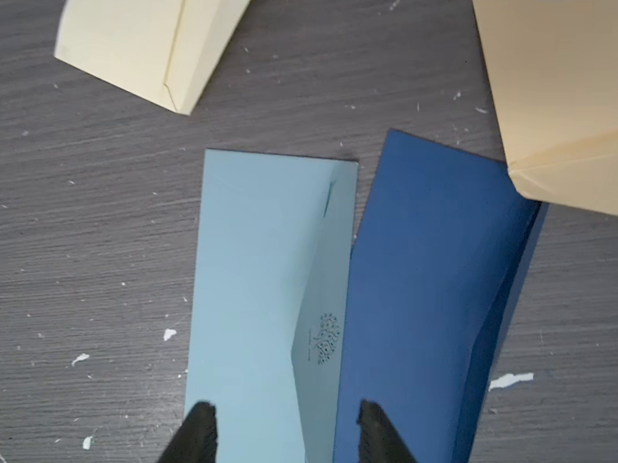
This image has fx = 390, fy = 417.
**Question:** If the camera had to face the dark blue envelope at pixel <448, 234> squarely, which way would it rotate, left or right?
**Answer:** right

**Question:** In this frame rotated by 180 degrees, is the dark blue envelope at pixel <448, 234> to the left or right of the light blue envelope at pixel <277, 203>?
**Answer:** left

